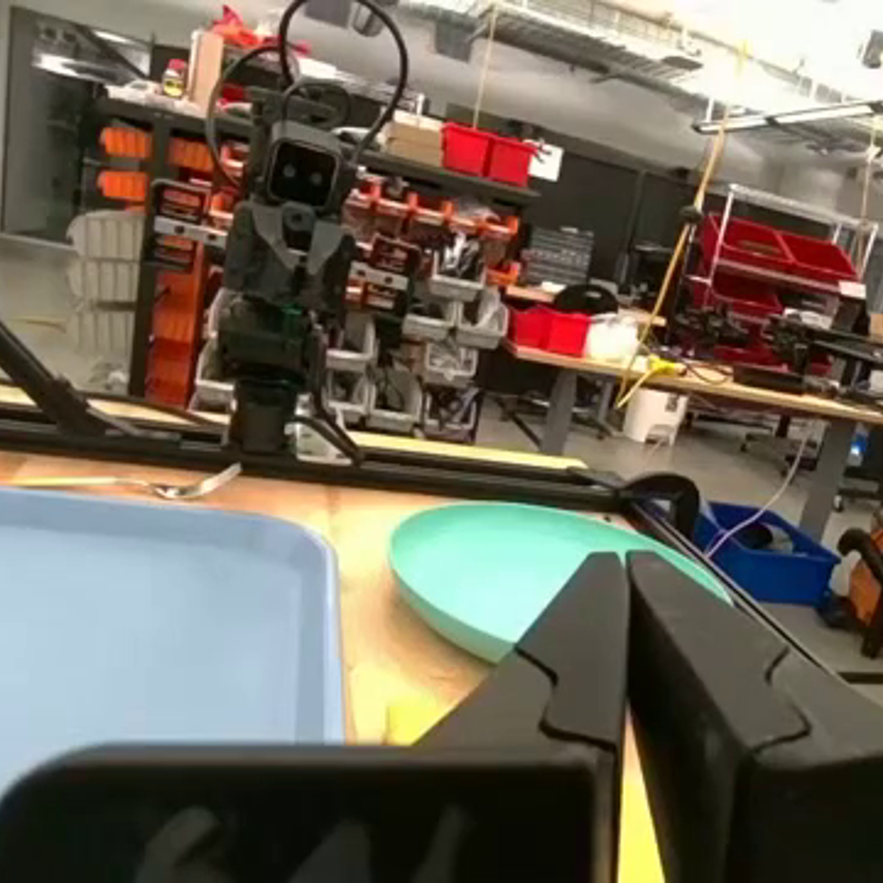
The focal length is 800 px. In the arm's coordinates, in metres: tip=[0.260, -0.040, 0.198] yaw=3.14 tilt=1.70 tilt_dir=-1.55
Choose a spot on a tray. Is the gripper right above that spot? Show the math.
Tray: pixel (23, 624)
Going straight down, the gripper lands: below the picture
Offset right in the picture ≈ -0.251 m
Offset up in the picture ≈ 0.288 m
Picture right, in the arm's axes = (cos(yaw), sin(yaw)) = (cos(3.14), sin(3.14)) = (-1.000, 0.002)
Picture up, in the arm's axes = (-sin(yaw), cos(yaw)) = (-0.002, -1.000)
Move = offset right × picture right + offset up × picture up = -0.251 × (-1.000, 0.002) + 0.288 × (-0.002, -1.000) = (0.250, -0.289) m
Target = tip + move = (0.260, -0.040) + (0.250, -0.289) = (0.510, -0.329) m
Length of the move = √(0.250² + (-0.289)²) = 0.382 m
Lined up (within 0.02 m)? 0.382 ≥ 0.02, so no
